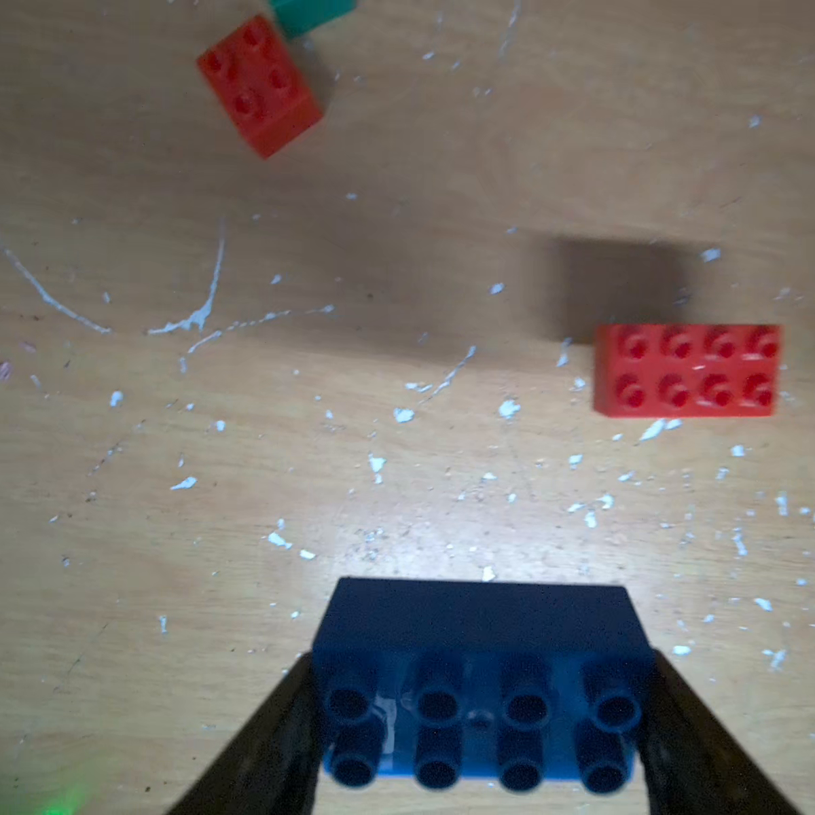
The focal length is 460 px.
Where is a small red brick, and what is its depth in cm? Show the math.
Position in the image: (258, 82)
Edge pixels: (224, 110), (295, 65)
Apparent size = sqrt((295 - 224)^2 + (110 - 65)^2) = 84 px
Actual size: about 3.1 cm
Depth = focal length * actual size / apparent size = 460 * 3.1 / 84 = 17.0 cm
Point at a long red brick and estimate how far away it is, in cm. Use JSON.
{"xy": [689, 371], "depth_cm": 16.1}
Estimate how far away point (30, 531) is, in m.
0.212
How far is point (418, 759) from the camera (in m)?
0.084
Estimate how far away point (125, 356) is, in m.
0.202
